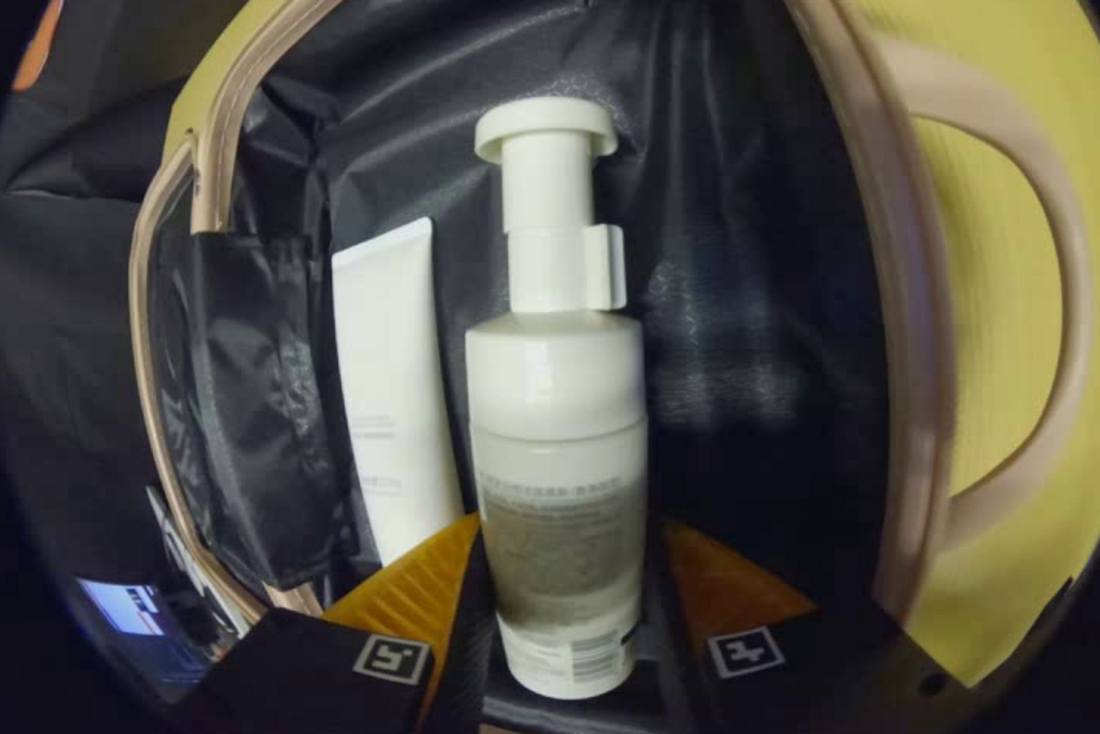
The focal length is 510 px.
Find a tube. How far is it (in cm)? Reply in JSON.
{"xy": [393, 379], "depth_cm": 19.7}
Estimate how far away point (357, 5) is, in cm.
18.8
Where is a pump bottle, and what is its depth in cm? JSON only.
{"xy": [556, 411], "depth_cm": 10.2}
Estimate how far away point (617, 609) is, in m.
0.111
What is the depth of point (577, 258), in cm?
10.7
